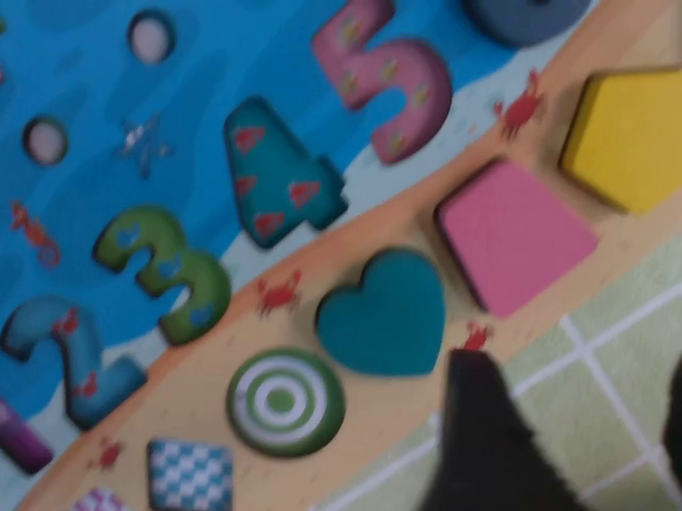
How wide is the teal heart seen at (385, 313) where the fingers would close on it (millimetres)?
The teal heart seen at (385, 313): about 36 mm.
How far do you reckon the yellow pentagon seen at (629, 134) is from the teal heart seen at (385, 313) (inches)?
About 3.1 in, straight-line.
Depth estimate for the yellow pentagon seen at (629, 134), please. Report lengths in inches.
It's 6.5 in away.
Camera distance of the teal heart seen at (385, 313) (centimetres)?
I'd say 18.0 cm.
